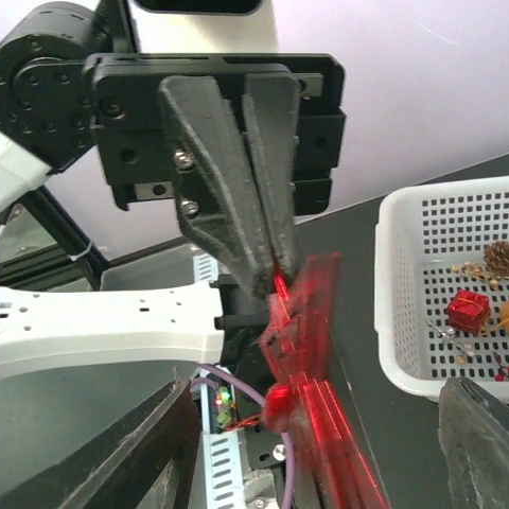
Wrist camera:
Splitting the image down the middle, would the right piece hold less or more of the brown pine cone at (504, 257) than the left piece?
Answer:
More.
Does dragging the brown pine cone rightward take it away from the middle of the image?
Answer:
Yes.
